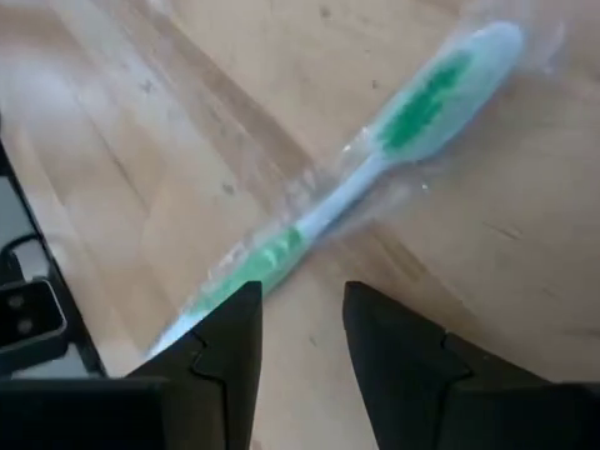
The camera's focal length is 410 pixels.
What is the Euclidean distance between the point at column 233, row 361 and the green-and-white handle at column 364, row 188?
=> 5.4 cm.
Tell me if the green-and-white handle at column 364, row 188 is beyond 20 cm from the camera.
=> No.
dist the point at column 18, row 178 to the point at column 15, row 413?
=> 32.2 cm.
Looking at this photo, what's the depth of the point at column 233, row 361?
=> 6.3 cm.
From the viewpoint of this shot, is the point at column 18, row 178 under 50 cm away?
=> Yes.
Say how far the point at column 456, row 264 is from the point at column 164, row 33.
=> 13.2 cm.
